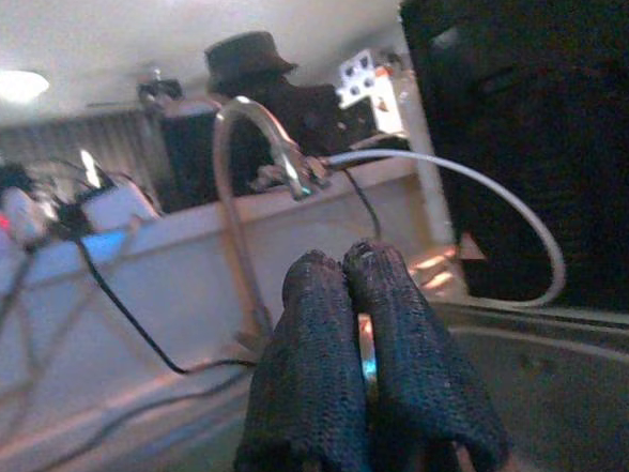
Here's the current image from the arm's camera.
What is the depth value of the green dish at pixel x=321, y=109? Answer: green dish not visible
How much distance separates the camera from the curved tap? Answer: 511 mm
